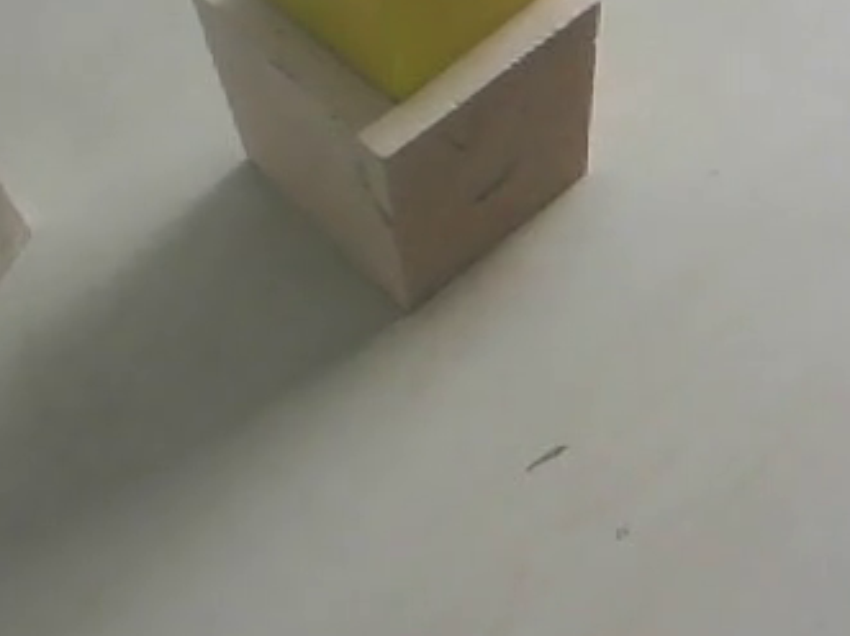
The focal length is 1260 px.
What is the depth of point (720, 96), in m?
0.43
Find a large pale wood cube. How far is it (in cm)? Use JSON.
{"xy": [427, 178], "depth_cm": 34.1}
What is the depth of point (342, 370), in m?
0.38
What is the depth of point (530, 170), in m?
0.38
